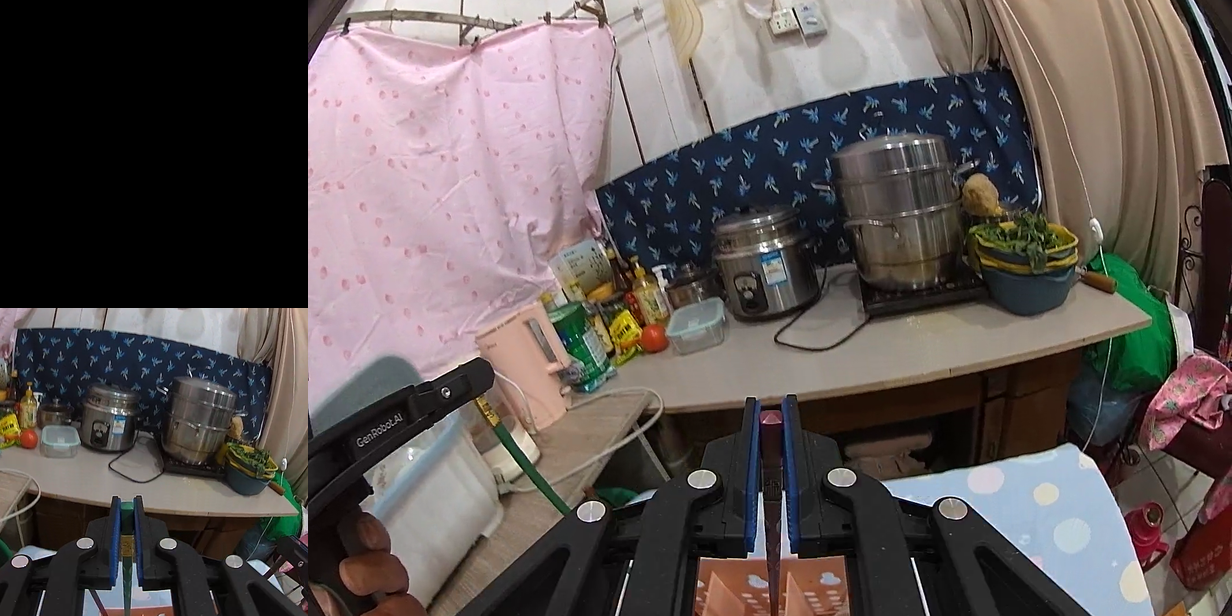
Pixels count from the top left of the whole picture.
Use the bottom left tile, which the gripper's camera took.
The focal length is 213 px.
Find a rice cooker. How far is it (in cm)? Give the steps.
Pixel: (110, 426)
Endpoints: (104, 451), (113, 387)
Apparent size = √((113 − 104)² + (451 − 387)²) = 65 px
Actual size ≈ 26.3 cm
Depth = focal length × actual size / apparent size = 213 × 26.3 / 65 = 86.2 cm
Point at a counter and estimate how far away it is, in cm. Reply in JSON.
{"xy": [92, 478], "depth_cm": 70.1}
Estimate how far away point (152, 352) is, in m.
0.983
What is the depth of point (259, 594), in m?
0.045
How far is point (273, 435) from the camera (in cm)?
99.0
